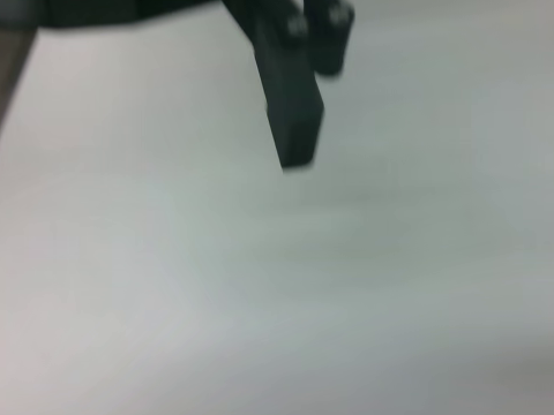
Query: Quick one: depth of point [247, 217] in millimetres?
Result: 396 millimeters
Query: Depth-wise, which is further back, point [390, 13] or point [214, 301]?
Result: point [390, 13]
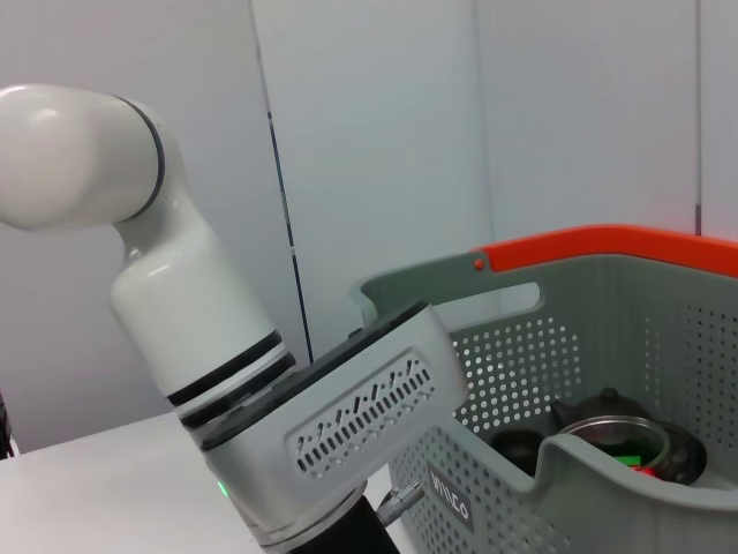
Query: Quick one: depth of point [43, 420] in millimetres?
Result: 878 millimeters
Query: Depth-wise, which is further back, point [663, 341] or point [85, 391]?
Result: point [85, 391]
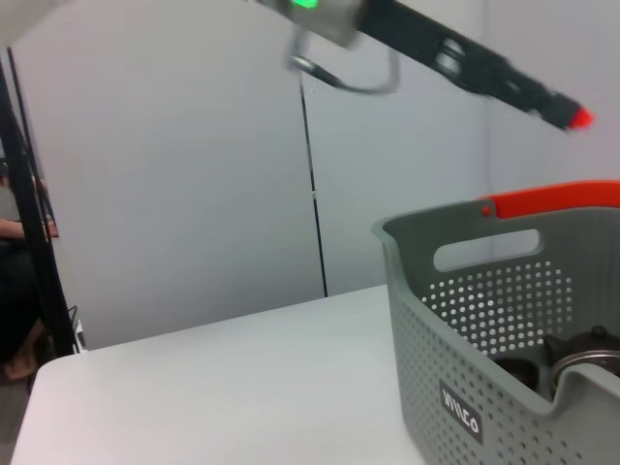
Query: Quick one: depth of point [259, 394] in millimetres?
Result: 634 millimeters
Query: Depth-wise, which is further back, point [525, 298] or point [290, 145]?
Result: point [290, 145]
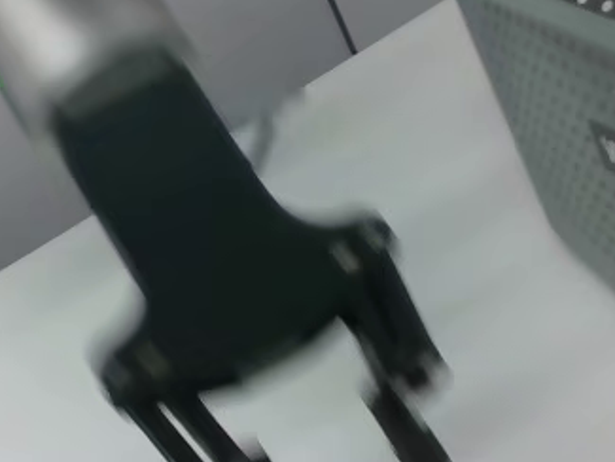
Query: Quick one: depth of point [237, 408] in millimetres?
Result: 567 millimeters
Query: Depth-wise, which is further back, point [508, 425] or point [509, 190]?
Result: point [509, 190]
